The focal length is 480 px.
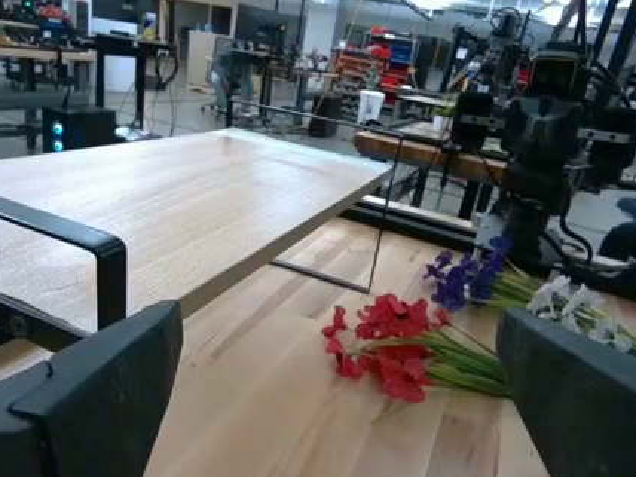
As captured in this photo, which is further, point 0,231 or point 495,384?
point 495,384

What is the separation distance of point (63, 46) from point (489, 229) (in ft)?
12.060

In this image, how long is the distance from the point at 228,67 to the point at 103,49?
4.030 feet

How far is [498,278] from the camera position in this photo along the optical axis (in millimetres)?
602

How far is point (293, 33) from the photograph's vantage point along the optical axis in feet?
15.286

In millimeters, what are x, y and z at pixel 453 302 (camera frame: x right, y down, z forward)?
(150, 71, 537)

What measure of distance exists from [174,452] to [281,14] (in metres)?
4.841

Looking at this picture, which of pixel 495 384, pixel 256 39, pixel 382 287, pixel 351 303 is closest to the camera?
pixel 495 384

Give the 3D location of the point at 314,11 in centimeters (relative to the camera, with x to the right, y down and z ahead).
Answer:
(-3.9, -214.1, 455.3)

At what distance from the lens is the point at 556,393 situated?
0.290ft

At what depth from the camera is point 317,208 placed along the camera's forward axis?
12.55 inches

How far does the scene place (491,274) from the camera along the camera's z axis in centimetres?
57.3

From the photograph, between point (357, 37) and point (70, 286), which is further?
point (357, 37)

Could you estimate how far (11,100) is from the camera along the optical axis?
3093mm

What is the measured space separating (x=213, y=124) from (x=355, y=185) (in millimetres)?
4870

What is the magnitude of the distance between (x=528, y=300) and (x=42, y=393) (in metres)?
0.580

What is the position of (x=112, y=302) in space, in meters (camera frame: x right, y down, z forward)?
(-0.063, 0.020, 0.145)

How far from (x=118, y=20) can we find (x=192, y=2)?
851 mm

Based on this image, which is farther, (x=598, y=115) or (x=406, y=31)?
(x=406, y=31)

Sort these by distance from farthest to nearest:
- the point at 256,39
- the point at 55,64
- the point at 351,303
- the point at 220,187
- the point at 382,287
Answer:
the point at 256,39 → the point at 55,64 → the point at 382,287 → the point at 351,303 → the point at 220,187

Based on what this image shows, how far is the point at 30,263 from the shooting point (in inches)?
7.34

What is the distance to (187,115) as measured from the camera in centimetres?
496.5

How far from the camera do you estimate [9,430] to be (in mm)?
52
